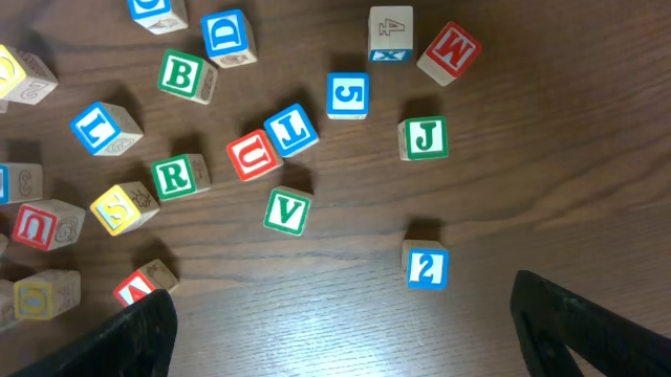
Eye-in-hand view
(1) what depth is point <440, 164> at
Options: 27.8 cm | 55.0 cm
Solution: 27.8 cm
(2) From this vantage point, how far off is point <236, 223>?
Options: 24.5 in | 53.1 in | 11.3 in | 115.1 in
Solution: 11.3 in
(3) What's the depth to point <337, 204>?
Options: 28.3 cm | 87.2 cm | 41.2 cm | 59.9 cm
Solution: 28.3 cm
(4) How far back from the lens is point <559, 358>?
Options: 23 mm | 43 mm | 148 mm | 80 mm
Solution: 80 mm
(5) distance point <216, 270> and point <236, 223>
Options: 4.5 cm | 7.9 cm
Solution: 4.5 cm
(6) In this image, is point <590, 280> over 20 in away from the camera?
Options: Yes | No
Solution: No
